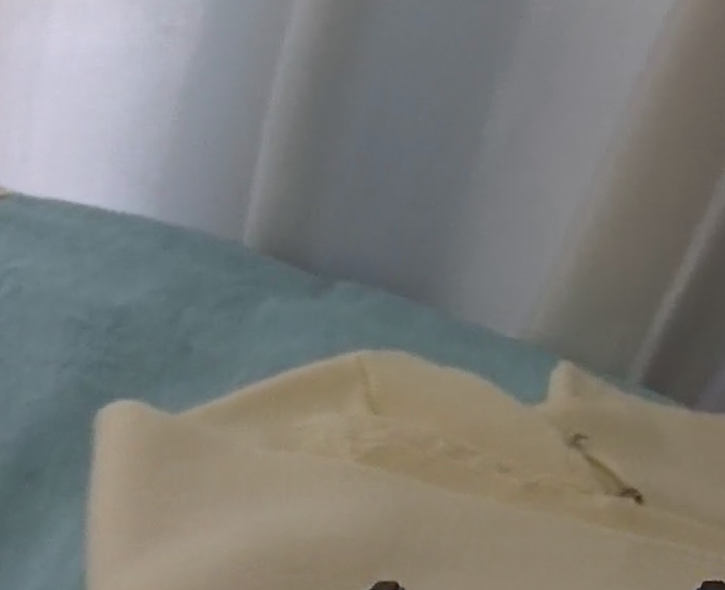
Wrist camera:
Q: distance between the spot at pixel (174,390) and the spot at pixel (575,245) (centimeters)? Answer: 21.8
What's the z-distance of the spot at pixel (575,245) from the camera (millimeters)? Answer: 400
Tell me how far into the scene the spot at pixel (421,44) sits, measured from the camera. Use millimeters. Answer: 388
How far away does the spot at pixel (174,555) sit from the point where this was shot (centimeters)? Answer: 20.2
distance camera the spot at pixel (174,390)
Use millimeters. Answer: 302
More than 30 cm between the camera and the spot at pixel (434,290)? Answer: yes
